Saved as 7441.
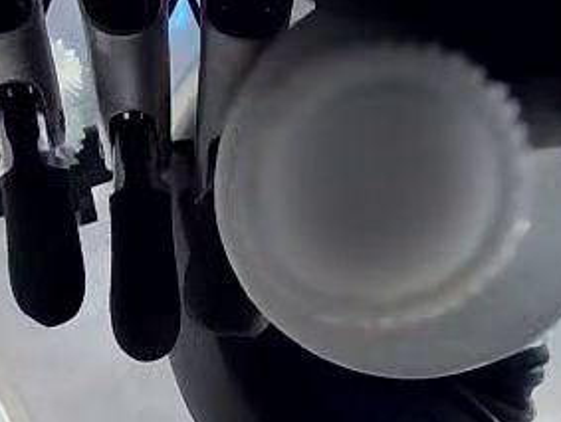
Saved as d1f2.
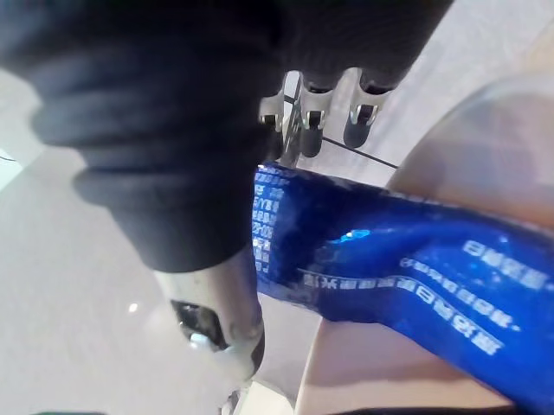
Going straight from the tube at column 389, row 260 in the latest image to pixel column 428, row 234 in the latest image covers 13 mm.
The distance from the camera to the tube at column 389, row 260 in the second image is 76 mm.
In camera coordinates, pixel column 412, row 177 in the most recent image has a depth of 135 mm.
